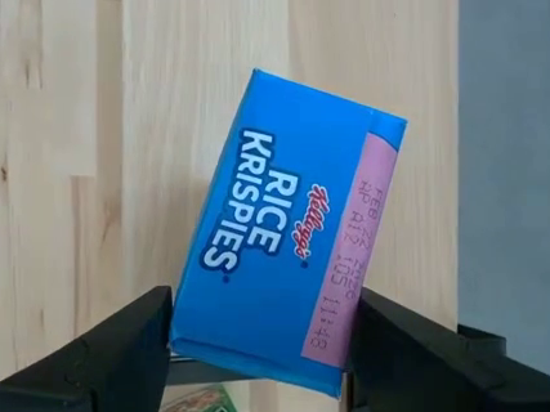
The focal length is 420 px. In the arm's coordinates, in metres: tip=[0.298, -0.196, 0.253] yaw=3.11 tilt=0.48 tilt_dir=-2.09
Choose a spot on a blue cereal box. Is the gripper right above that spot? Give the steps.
Blue cereal box: pixel (296, 198)
Spot straight below the gripper: (263, 306)
Error right in the picture ≈ 0.002 m
Error up in the picture ≈ 0.026 m
Picture right, in the arm's axes = (cos(yaw), sin(yaw)) = (cos(3.11), sin(3.11)) = (-1.000, 0.032)
Picture up, in the arm's axes = (-sin(yaw), cos(yaw)) = (-0.032, -1.000)
Move = error right · picture right + error up · picture up = 0.002 · (-1.000, 0.032) + 0.026 · (-0.032, -1.000) = (-0.003, -0.026) m
Target = tip + move = (0.298, -0.196) + (-0.003, -0.026) = (0.295, -0.222) m
Length of the move = √((-0.003)² + (-0.026)²) = 0.026 m
Lined up (within 0.02 m)? 0.026 ≥ 0.02, so no
